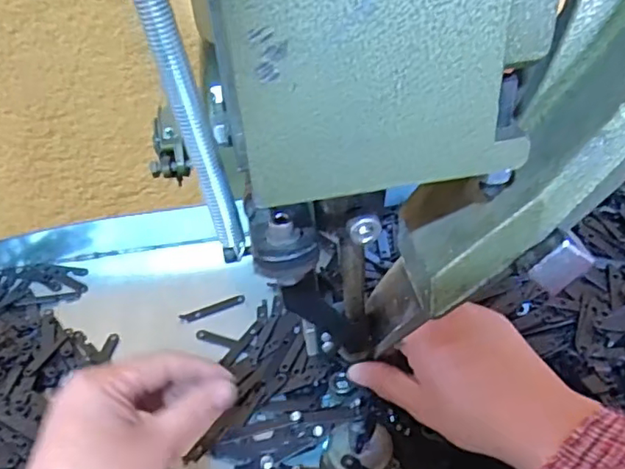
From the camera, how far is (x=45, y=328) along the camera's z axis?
1.526 feet

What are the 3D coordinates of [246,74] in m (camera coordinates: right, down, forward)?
(-0.018, -0.045, 0.163)

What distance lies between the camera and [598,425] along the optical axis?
28.4 cm

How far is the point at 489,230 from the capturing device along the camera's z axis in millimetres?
220

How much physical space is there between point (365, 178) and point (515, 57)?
0.058m

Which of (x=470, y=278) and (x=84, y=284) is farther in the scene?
(x=84, y=284)

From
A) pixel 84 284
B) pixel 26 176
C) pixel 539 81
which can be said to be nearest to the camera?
pixel 539 81

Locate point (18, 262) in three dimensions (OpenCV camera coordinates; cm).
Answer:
(-26.7, 2.5, 53.2)

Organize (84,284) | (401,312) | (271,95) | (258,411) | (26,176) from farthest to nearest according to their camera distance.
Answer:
(26,176) → (84,284) → (258,411) → (401,312) → (271,95)

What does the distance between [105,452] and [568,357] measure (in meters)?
0.286

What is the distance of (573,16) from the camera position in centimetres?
19.8

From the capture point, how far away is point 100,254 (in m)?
0.540

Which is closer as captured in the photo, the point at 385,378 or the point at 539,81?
the point at 539,81

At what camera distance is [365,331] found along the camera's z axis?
11.31 inches

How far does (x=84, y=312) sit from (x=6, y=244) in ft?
0.409

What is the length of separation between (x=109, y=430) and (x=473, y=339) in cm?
19.0

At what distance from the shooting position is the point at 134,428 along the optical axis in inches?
11.24

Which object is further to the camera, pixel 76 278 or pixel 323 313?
pixel 76 278

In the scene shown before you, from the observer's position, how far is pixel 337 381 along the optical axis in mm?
405

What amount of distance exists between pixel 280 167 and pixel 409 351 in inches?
7.31

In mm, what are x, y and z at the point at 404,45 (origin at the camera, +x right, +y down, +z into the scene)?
(26, -53, 165)

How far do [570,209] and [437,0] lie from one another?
94mm

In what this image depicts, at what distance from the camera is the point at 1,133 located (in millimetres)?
1225
